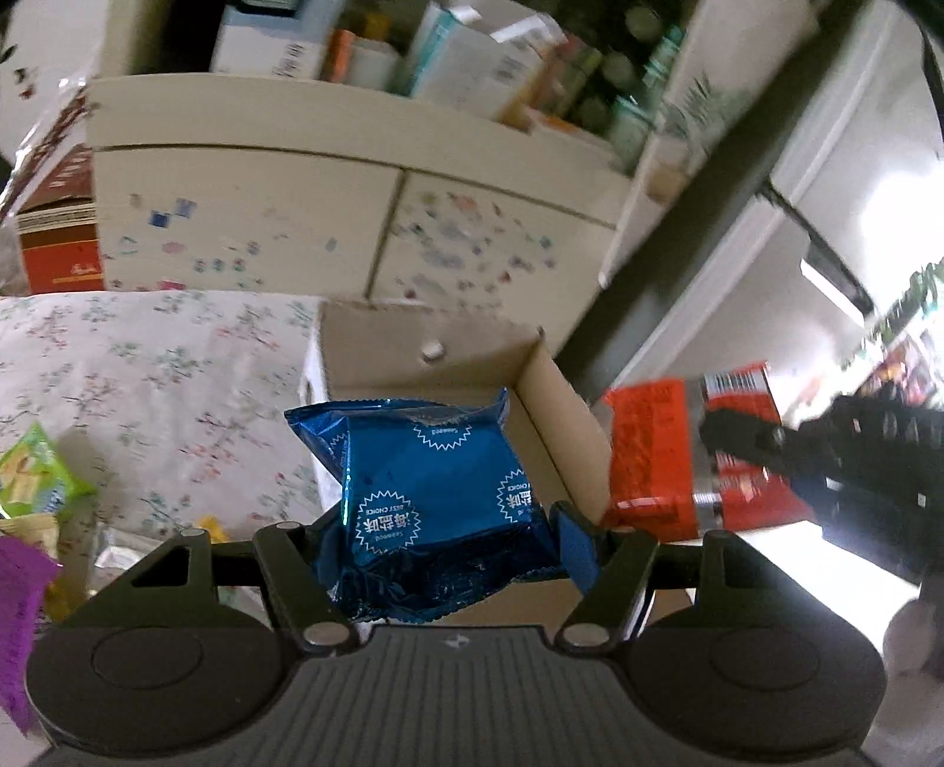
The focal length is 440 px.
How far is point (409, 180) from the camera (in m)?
0.32
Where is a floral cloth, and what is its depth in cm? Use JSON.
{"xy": [162, 397], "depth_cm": 25.9}
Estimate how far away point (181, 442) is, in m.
0.25
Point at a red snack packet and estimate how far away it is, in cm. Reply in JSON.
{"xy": [677, 491], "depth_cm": 14.4}
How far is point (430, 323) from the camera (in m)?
0.30
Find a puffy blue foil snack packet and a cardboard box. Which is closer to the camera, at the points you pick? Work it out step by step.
Puffy blue foil snack packet: at (441, 520), depth ≈ 11.5 cm
Cardboard box: at (365, 353), depth ≈ 29.3 cm
Comparison: 11.5 < 29.3
Closer: puffy blue foil snack packet
